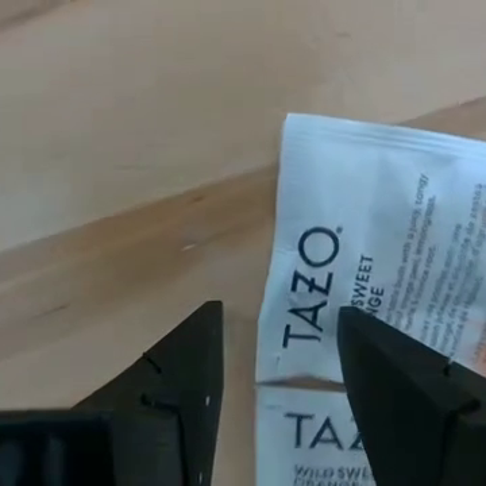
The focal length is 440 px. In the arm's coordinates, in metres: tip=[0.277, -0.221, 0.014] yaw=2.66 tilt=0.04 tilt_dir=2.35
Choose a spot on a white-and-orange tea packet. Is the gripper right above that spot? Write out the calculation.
White-and-orange tea packet: at (419, 257)
Going straight down, the gripper lands at: (283, 309)
Offset right in the picture ≈ 0.032 m
Offset up in the picture ≈ 0.016 m
Picture right, in the arm's axes = (cos(yaw), sin(yaw)) = (cos(2.66), sin(2.66)) = (-0.886, 0.463)
Picture up, in the arm's axes = (-sin(yaw), cos(yaw)) = (-0.463, -0.886)
Move = offset right * picture right + offset up * picture up = 0.032 * (-0.886, 0.463) + 0.016 * (-0.463, -0.886) = (-0.036, 0.001) m
Target = tip + move = (0.277, -0.221) + (-0.036, 0.001) = (0.241, -0.220) m
Distance to move = sqrt((-0.036)^2 + 0.001^2) = 0.036 m
Lined up (within 0.02 m)? 0.036 >= 0.02, so no
